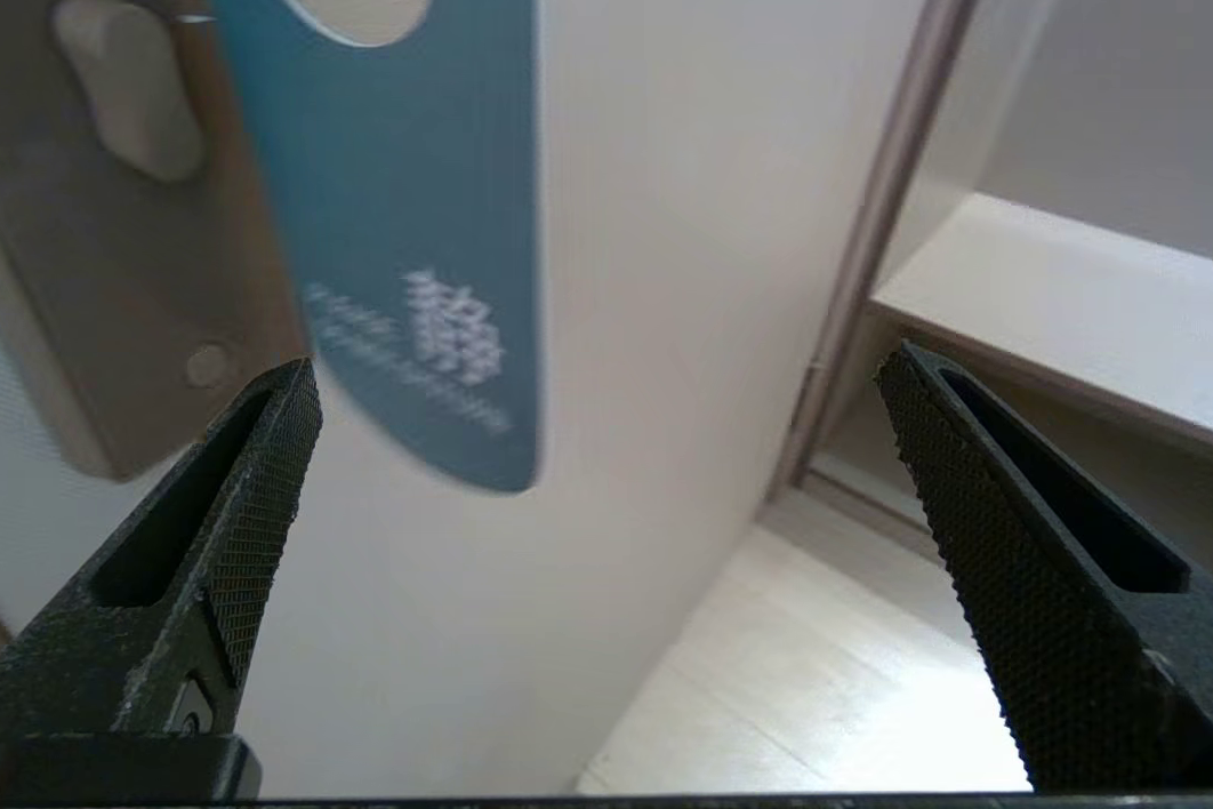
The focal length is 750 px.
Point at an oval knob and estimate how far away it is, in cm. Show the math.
Pixel: (130, 82)
Opposite edges: (89, 104), (178, 64)
Apparent span = √((178 − 89)² + (104 − 64)²) = 98 px
True span ≈ 2.4 cm
Distance from the camera = focal length × true span ÷ apparent span = 750 × 2.4 ÷ 98 = 18.4 cm
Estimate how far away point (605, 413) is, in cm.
53.5
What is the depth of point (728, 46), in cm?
46.6
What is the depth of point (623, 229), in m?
0.45
